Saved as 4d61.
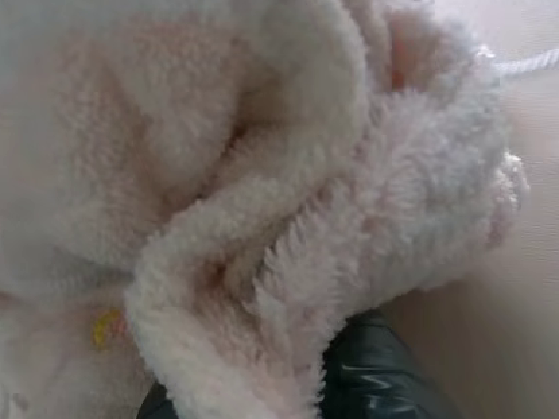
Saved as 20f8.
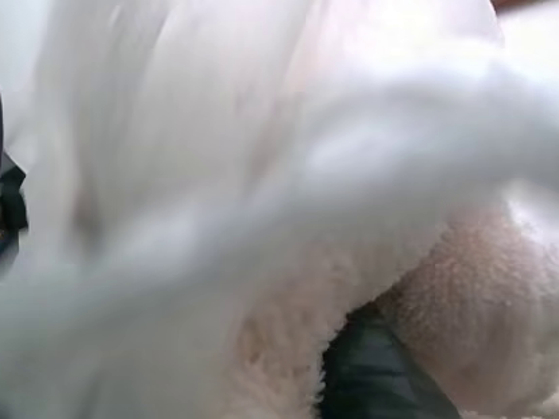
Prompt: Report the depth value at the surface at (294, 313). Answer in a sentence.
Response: The estimated depth of the surface at (294, 313) from the camera is 7.0 cm.

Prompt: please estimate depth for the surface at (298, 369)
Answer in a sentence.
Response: The surface at (298, 369) lies at roughly 6.5 cm from the camera.

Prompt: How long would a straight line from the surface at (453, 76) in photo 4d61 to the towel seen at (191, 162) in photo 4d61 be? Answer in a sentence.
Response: The surface at (453, 76) in photo 4d61 and the towel seen at (191, 162) in photo 4d61 are 3.5 cm apart.

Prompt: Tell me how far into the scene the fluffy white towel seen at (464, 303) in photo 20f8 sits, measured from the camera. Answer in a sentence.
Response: The range from the camera to the fluffy white towel seen at (464, 303) in photo 20f8 is 9.2 cm.

